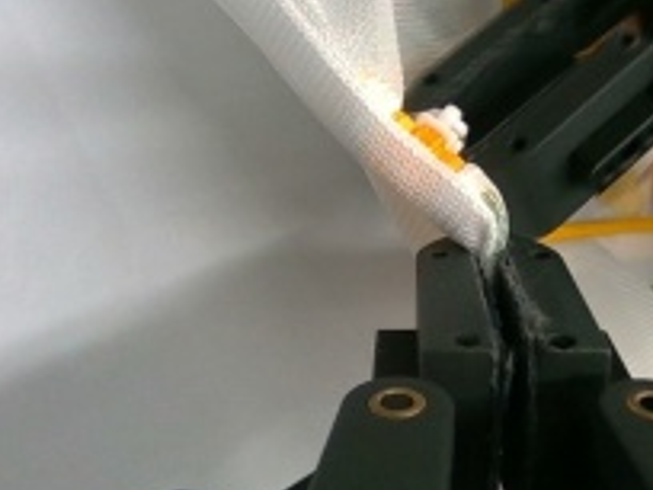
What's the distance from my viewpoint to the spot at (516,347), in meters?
Approx. 0.083 m
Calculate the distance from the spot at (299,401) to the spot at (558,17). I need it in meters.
Approx. 0.099 m
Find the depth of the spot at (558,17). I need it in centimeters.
Approx. 14.8 cm
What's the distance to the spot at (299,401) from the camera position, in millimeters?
Approx. 138 mm
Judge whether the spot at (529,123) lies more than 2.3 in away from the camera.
Yes
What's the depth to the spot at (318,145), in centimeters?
Approx. 17.3 cm
